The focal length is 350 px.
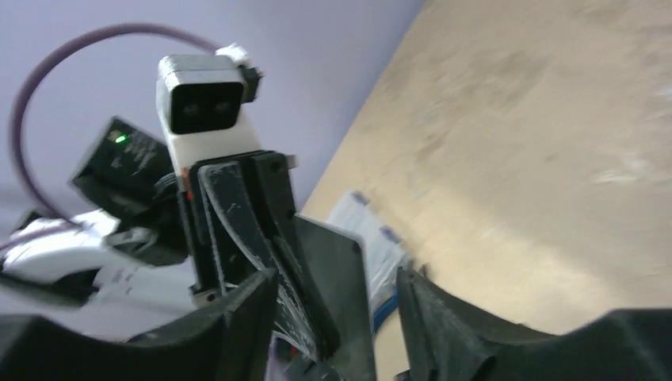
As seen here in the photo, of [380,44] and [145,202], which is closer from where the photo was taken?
[145,202]

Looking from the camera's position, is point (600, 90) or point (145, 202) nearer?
point (145, 202)

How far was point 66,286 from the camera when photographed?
0.425 meters

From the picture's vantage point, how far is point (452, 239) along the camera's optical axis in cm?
44.4

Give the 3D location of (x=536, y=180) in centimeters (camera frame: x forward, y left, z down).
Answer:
(37.8, -21.5, -1.5)

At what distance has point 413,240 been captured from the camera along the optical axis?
1.646 ft

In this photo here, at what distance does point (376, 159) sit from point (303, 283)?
1.603 ft

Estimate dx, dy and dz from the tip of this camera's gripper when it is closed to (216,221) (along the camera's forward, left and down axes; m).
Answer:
(0.065, 0.075, -0.019)

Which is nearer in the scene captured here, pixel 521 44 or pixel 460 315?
pixel 460 315

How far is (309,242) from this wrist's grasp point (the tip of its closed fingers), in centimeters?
3.3

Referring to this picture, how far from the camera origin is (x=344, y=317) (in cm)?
16.3

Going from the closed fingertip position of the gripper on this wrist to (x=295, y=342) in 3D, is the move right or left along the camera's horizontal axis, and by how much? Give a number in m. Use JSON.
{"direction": "left", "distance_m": 0.024}

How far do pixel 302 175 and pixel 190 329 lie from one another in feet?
2.521

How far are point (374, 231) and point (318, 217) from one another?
270mm

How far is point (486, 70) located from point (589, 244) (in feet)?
0.988

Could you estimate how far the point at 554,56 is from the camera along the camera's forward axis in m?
0.417

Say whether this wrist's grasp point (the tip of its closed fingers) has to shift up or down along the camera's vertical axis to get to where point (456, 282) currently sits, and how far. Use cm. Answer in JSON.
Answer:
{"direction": "down", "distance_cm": 7.1}

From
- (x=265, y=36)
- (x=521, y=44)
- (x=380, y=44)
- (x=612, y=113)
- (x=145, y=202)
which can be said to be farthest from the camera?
(x=380, y=44)

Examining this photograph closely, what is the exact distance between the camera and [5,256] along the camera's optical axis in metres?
0.384

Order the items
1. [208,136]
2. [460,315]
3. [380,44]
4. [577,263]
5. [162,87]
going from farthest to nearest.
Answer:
1. [380,44]
2. [577,263]
3. [208,136]
4. [162,87]
5. [460,315]

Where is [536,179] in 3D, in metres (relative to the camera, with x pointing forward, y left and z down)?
(0.377, -0.215, -0.016)

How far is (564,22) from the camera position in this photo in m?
0.423

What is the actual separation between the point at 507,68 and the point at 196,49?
555mm

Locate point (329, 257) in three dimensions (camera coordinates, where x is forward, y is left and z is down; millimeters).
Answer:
(159, 6, 29)

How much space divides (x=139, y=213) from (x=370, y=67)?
64.1 centimetres

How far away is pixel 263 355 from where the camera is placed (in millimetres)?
115

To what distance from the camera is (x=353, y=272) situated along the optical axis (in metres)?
0.145
